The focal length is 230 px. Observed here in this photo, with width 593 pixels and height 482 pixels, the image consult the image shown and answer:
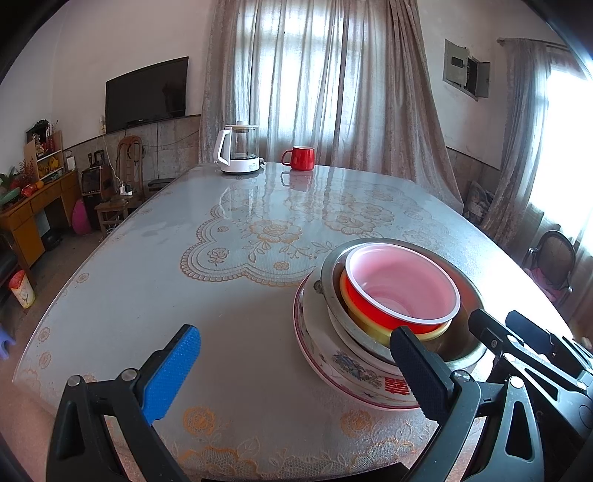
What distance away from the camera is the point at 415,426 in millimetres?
134

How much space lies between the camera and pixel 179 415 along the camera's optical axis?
5.17 inches

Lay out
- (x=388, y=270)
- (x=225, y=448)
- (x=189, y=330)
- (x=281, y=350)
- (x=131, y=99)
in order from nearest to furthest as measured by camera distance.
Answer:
(x=189, y=330) < (x=225, y=448) < (x=281, y=350) < (x=388, y=270) < (x=131, y=99)

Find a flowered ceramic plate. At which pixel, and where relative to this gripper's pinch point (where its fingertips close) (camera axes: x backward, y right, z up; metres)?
(334,363), offset (-0.019, 0.029, -0.040)

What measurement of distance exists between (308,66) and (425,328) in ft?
6.523

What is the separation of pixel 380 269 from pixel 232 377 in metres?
0.178

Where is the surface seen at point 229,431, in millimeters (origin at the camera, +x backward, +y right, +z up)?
(-130, -49, -129)

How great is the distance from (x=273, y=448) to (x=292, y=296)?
6.62 inches

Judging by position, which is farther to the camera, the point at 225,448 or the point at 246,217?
the point at 246,217

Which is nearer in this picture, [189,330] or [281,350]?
[189,330]

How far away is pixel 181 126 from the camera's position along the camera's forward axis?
162.1cm

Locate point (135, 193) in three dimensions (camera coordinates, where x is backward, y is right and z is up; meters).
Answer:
(-1.707, -1.509, 0.623)

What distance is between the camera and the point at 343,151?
1.772m

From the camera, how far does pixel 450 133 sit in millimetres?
1756

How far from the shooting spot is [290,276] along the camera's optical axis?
0.290m

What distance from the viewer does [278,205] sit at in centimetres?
48.9

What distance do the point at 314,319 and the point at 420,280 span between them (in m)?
0.125

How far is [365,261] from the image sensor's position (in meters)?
0.219
